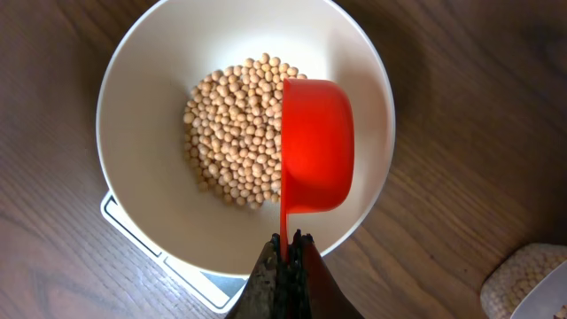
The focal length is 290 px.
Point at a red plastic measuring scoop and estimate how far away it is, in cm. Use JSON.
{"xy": [317, 131], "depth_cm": 9.5}
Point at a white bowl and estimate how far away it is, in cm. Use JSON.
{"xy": [193, 36], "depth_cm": 18.2}
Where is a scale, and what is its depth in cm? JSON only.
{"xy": [217, 289], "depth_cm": 25.5}
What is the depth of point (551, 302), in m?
0.179
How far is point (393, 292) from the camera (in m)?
0.256
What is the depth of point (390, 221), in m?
0.253
